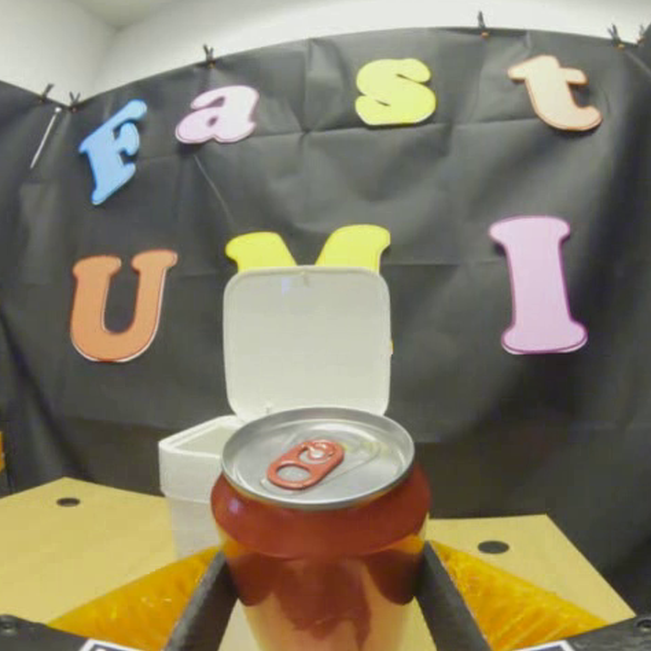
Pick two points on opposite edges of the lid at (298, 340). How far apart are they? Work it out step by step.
Actual span: about 19.7 cm
Edge pixels: (224, 345), (390, 336)
Span in pixels = sqrt((390 - 224)^2 + (345 - 336)^2) = 166 px
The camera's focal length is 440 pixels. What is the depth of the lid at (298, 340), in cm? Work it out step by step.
Distance = focal length * actual span / span in pixels = 440 * 19.7 / 166 = 52.2 cm
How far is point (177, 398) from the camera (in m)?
0.917
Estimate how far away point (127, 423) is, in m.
0.931
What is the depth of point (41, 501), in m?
0.778
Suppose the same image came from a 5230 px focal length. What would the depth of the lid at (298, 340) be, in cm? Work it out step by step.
Distance = focal length * actual span / span in pixels = 5230 * 19.7 / 166 = 620.7 cm
